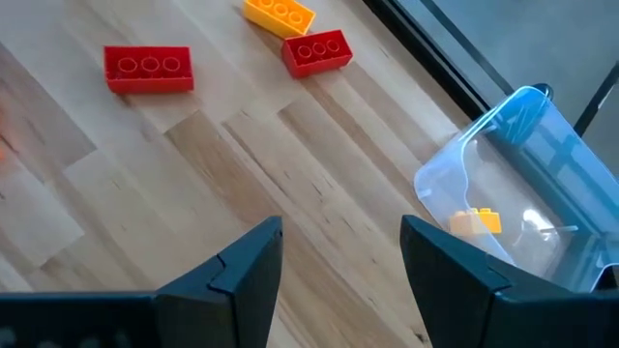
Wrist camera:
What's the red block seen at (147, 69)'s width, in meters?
~0.037 m.

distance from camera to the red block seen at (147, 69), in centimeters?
~25.4 cm.

